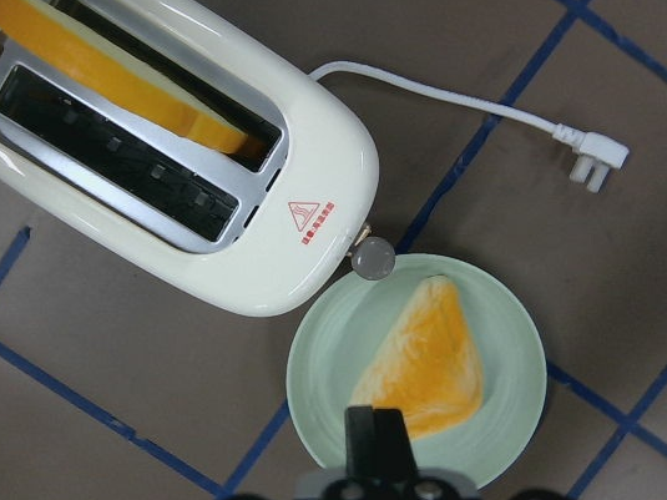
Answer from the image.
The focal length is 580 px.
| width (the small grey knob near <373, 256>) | 23 mm |
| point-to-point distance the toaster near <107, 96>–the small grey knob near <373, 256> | 155 mm |
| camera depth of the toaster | 215 mm |
